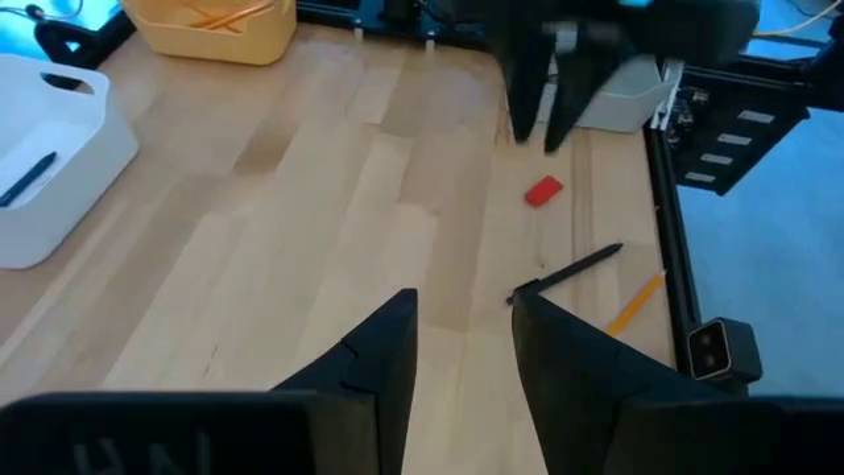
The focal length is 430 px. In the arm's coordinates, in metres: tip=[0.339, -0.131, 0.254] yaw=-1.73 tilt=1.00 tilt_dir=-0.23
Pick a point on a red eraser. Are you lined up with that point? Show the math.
Red eraser: at (546, 189)
Going straight down, the gripper lands: below the picture
Error right in the picture ~ 0.150 m
Error up in the picture ~ 0.287 m
Picture right, in the arm's axes = (cos(yaw), sin(yaw)) = (cos(-1.73), sin(-1.73)) = (-0.159, -0.987)
Picture up, in the arm's axes = (-sin(yaw), cos(yaw)) = (0.987, -0.159)
Move = error right * picture right + error up * picture up = 0.150 * (-0.159, -0.987) + 0.287 * (0.987, -0.159) = (0.259, -0.194) m
New position = tip + move = (0.339, -0.131) + (0.259, -0.194) = (0.598, -0.325) m
Length of the move = sqrt(0.259**2 + (-0.194)**2) = 0.324 m
Lined up (within 0.02 m)? 0.324 >= 0.02, so no
